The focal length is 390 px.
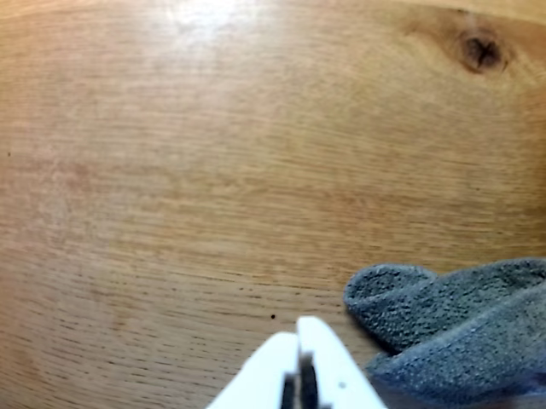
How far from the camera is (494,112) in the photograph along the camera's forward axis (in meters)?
0.123

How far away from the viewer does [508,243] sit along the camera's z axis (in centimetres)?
11.0

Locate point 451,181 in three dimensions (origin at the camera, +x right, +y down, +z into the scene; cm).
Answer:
(6.1, -0.4, 11.6)

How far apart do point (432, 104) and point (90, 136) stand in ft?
0.387

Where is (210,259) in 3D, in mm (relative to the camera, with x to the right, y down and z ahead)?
(-16, 19, 110)

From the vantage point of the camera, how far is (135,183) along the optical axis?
116 mm

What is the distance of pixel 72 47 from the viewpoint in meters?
0.130

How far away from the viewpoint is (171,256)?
110mm

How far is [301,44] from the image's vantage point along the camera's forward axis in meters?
0.129

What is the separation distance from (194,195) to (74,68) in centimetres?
7.1

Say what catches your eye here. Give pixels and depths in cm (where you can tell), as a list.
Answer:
- grey cloth [456,327]
- desk [171,170]: 11.7 cm

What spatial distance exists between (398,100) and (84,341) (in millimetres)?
130

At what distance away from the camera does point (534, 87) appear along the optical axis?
12.7cm

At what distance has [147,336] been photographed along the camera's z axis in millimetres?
104

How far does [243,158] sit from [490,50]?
0.372 ft
